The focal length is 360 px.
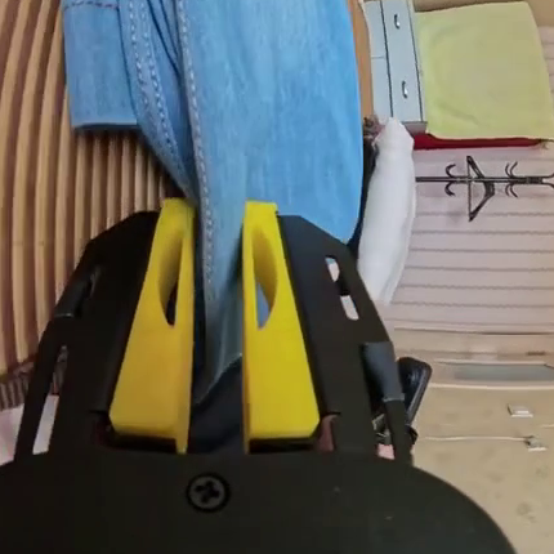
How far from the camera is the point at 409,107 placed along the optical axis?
305.6 cm

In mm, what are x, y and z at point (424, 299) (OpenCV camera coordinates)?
(1667, 290, 3991)

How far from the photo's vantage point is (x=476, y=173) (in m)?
3.408

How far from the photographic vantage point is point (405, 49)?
2.941 m

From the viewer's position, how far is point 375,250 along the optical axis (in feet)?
3.489

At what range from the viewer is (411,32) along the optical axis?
113.51 inches

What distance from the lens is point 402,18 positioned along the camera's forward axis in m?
2.865

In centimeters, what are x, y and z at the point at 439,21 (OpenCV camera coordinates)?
(176.9, -247.5, 291.1)

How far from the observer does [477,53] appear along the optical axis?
2.877 meters

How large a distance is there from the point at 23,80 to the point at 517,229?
4.333 m

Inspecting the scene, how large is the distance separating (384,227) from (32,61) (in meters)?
1.022

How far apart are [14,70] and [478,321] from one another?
176.07 inches

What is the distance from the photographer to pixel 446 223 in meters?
3.730

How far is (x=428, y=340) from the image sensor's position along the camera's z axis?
3983mm

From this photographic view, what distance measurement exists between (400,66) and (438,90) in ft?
1.529

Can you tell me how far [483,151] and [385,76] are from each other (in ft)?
4.454

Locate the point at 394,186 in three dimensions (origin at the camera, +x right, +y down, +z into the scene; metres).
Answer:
(0.362, -0.263, 1.053)
